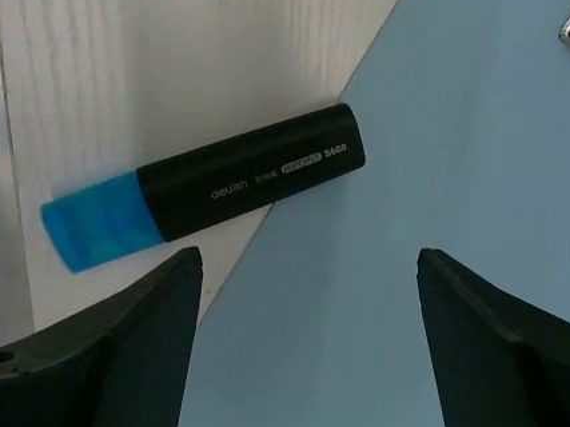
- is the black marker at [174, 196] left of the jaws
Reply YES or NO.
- YES
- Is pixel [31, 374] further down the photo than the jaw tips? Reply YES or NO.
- YES
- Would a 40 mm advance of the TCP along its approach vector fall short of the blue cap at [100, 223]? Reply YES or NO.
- NO
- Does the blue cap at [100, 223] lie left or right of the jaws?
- left
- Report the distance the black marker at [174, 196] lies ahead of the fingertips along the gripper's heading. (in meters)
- 0.025 m
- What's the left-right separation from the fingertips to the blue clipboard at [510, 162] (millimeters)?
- right by 80 mm
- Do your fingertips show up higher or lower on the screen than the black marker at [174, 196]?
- lower
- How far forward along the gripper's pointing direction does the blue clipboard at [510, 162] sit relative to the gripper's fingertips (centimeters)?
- 6.2 cm
